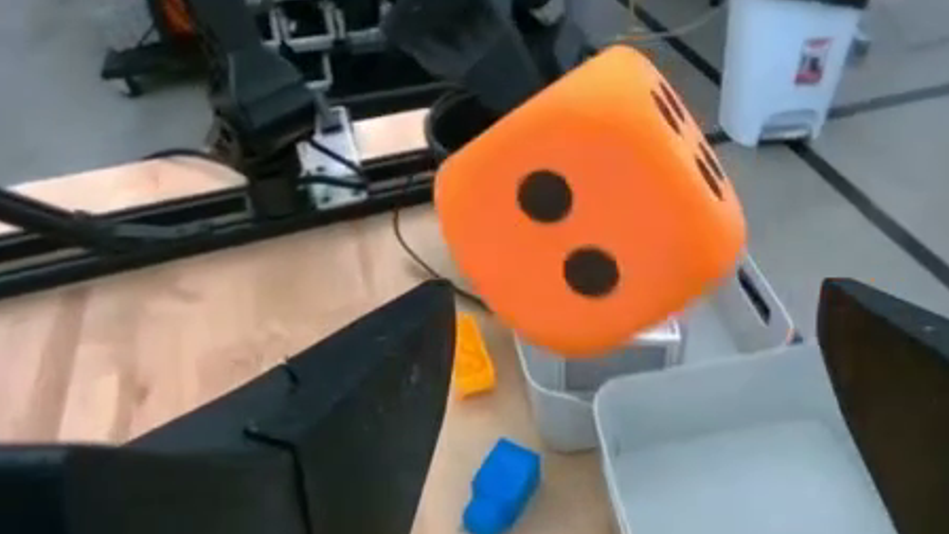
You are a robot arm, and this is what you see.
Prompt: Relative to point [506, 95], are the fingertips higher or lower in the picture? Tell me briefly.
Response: The fingertips are lower in the picture.

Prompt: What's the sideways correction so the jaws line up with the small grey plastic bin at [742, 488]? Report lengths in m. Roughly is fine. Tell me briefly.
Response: It's 0.11 m right.

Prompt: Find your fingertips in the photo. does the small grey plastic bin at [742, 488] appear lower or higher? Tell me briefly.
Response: In the photo, the small grey plastic bin at [742, 488] appears lower than the fingertips.

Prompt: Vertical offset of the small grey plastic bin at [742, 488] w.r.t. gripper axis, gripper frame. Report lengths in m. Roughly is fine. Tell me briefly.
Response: Target offset 0.30 m down.

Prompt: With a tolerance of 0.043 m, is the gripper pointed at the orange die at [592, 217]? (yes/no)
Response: Yes

